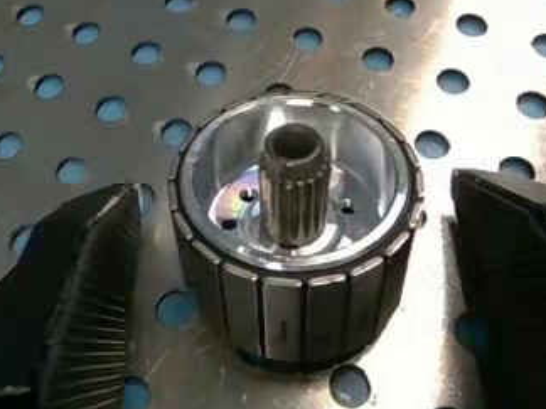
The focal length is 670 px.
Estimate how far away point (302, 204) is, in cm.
8.7
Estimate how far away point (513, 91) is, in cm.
12.8
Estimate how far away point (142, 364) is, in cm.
10.2
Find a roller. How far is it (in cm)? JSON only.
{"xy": [299, 223], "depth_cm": 8.9}
